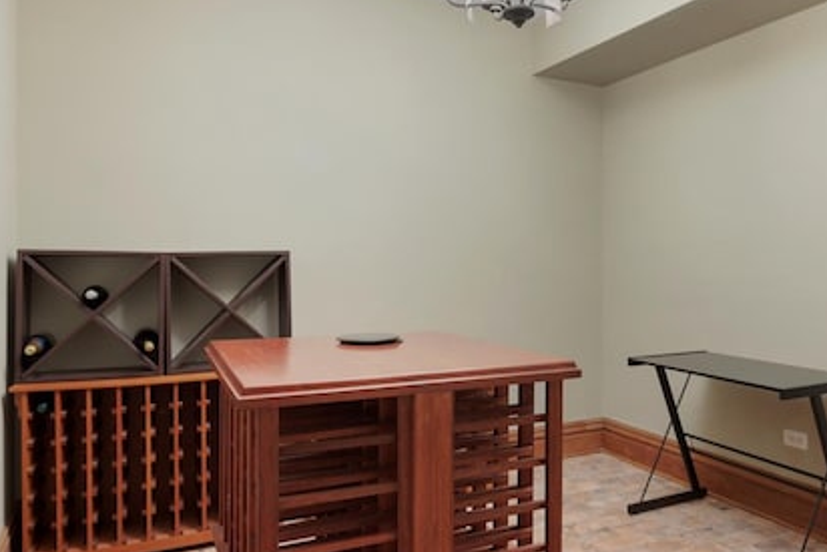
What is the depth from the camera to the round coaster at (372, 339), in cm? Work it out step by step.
Edge pixels: (337, 340), (401, 340)
True span parallel to the image plane ~ 18.1 cm
Apparent span = 401 - 337 = 64 px
Focal length ~ 660 px
Distance from the camera = focal length * true span / apparent span = 660 * 18.1 / 64 = 186.7 cm
